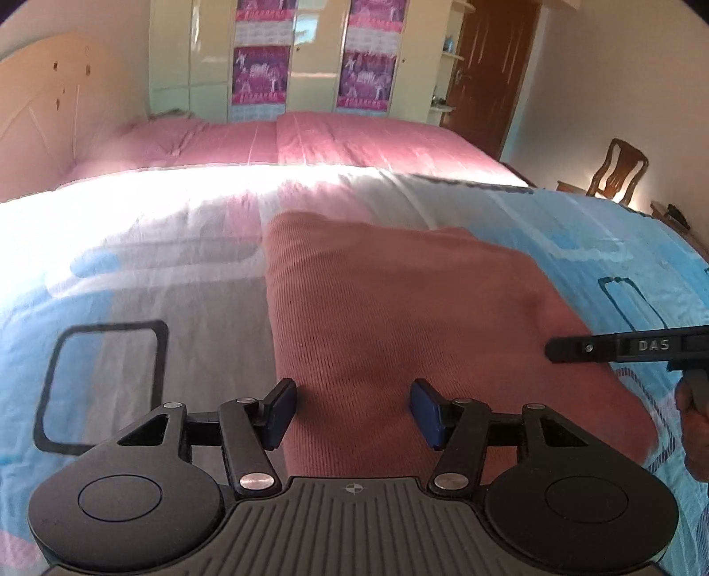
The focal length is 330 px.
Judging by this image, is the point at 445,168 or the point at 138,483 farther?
the point at 445,168

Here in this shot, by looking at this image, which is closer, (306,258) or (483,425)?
(483,425)

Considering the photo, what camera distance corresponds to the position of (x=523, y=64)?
2423 mm

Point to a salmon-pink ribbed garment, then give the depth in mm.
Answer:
(399,311), 192 mm

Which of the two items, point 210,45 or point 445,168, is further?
point 210,45

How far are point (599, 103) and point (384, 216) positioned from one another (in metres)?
3.054

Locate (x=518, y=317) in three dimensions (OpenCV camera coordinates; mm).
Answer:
(112, 7, 210)

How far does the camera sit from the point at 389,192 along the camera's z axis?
0.412 metres

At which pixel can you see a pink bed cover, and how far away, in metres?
(309, 142), 1.201 metres

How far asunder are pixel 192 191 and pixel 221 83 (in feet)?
6.724

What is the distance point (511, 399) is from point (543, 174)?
3.444 meters

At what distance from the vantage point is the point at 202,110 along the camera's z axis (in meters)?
1.788

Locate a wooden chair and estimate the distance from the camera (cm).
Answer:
[620, 171], 184.6 cm

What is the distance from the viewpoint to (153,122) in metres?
1.392

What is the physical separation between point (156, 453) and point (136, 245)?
0.948 ft

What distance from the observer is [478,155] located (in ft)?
4.856

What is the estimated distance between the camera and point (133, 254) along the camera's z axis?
10.28 inches

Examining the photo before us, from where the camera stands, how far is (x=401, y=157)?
1197 mm

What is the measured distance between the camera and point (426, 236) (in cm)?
26.2

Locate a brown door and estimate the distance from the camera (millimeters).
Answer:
[496, 70], 2458 millimeters

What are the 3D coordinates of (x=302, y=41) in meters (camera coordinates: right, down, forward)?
(-0.374, -1.796, 1.663)
